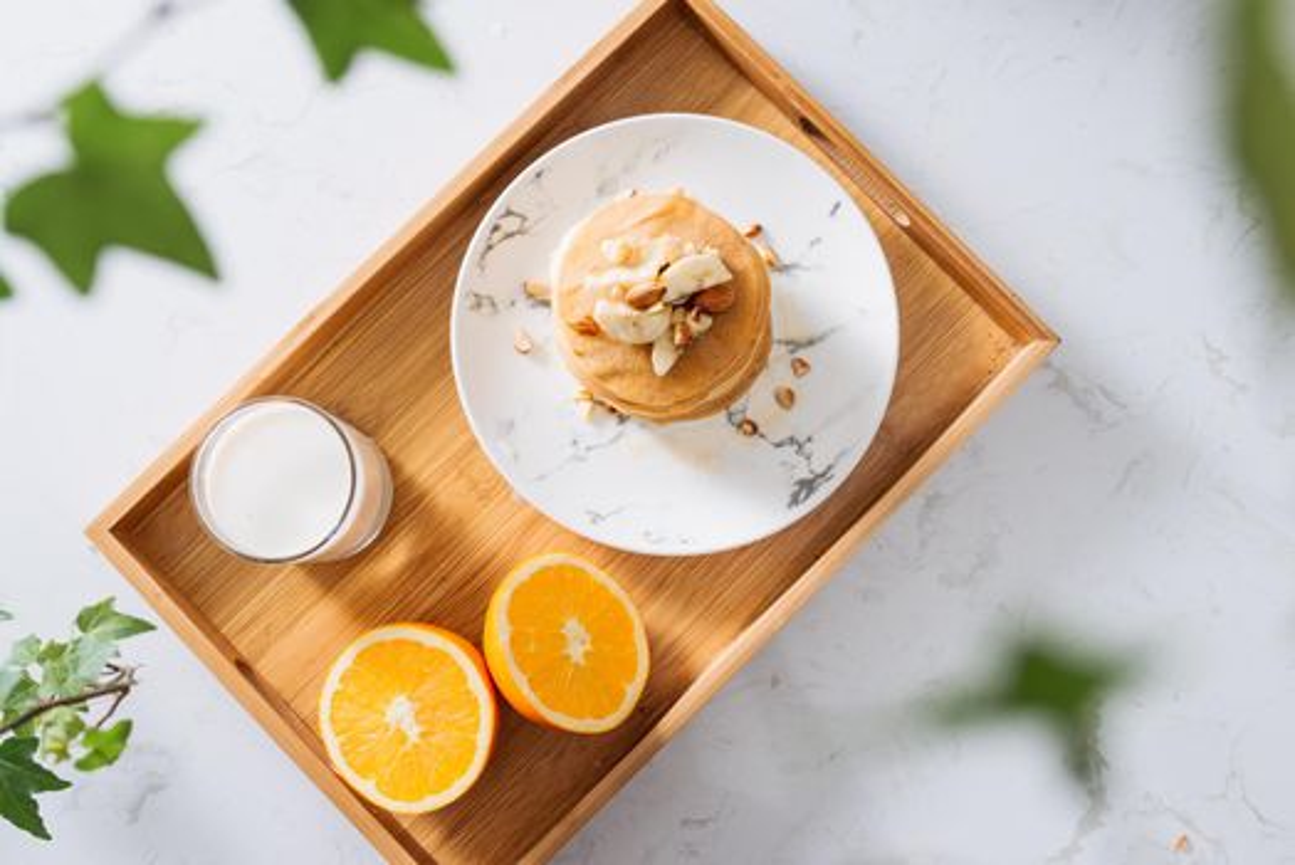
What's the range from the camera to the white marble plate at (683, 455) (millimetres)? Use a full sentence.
Looking through the camera, the white marble plate at (683, 455) is about 860 mm away.

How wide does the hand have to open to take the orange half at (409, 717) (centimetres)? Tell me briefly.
Width-wise, the orange half at (409, 717) comes in at 7.7 cm.

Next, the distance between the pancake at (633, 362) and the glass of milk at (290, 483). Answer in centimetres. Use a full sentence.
The pancake at (633, 362) and the glass of milk at (290, 483) sit about 17.1 cm from each other.

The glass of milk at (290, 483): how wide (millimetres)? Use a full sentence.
To fit around the glass of milk at (290, 483), the fingers should spread 73 mm.

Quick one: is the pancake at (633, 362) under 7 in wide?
yep

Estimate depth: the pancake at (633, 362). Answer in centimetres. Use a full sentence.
Measured from the camera, the pancake at (633, 362) is 82.3 cm away.

